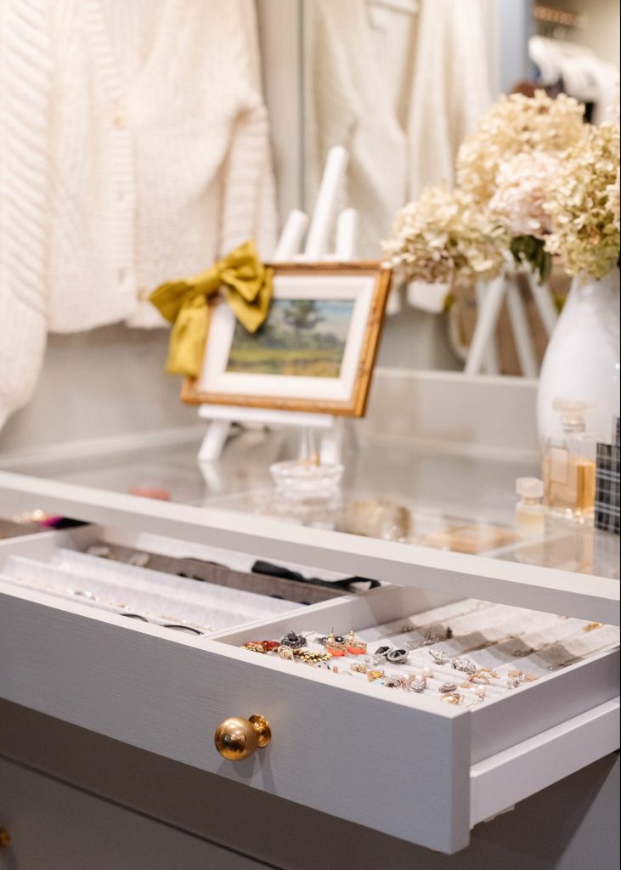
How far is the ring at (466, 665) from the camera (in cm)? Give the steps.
Edge pixels: (451, 660), (476, 670)
Physical span ≈ 2.3 cm
Apparent span = sqrt((476 - 451)^2 + (670 - 660)^2) = 27 px
Focal length ≈ 1150 px
Depth = focal length * physical span / apparent span = 1150 * 2.3 / 27 = 98.0 cm
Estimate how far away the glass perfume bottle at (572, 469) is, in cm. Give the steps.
Edge pixels: (570, 401), (570, 518)
Physical span ≈ 13.7 cm
Apparent span = 518 - 401 = 117 px
Depth = focal length * physical span / apparent span = 1150 * 13.7 / 117 = 134.7 cm
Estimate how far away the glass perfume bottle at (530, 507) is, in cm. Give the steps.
Edge pixels: (530, 477), (530, 537)
Physical span ≈ 7.2 cm
Apparent span = 537 - 477 = 60 px
Depth = focal length * physical span / apparent span = 1150 * 7.2 / 60 = 138.0 cm
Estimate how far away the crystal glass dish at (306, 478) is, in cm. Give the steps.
Edge pixels: (271, 476), (342, 476)
Physical span ≈ 9.6 cm
Apparent span = 342 - 271 = 71 px
Depth = focal length * physical span / apparent span = 1150 * 9.6 / 71 = 155.5 cm
